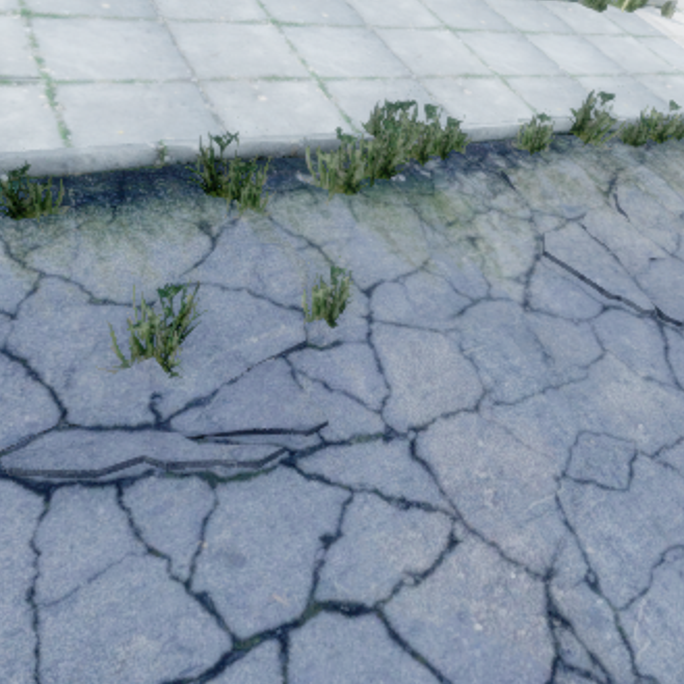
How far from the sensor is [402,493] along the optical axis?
3.20 m

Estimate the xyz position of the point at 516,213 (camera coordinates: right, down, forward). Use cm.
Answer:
(133, -99, 485)

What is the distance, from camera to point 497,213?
4.80 m

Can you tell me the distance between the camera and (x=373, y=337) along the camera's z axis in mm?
3804

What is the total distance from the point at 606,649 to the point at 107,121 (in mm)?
4312

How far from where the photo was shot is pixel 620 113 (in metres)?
6.38

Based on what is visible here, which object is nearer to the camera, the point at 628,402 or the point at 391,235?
the point at 628,402

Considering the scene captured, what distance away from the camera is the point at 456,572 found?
2.99 meters

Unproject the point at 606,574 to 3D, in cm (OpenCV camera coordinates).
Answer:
(124, 108, 307)

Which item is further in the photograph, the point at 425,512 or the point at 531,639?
the point at 425,512

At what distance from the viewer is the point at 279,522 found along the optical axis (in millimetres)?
3040

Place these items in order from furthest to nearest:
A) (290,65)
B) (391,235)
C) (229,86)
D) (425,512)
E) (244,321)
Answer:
1. (290,65)
2. (229,86)
3. (391,235)
4. (244,321)
5. (425,512)

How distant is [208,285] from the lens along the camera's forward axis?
3790 millimetres

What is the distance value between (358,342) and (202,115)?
7.61 feet

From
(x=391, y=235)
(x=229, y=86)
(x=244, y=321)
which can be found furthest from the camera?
(x=229, y=86)

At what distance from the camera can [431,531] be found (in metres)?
3.10

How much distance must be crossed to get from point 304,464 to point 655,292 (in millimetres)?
2864

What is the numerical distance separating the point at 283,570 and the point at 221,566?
0.24 metres

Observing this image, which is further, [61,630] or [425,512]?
[425,512]

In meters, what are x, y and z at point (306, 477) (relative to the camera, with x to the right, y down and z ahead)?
(-0.13, 0.60, 3.20)

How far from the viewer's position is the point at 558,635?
113 inches

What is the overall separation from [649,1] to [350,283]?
27.9 ft

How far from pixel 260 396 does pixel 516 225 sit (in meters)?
2.41
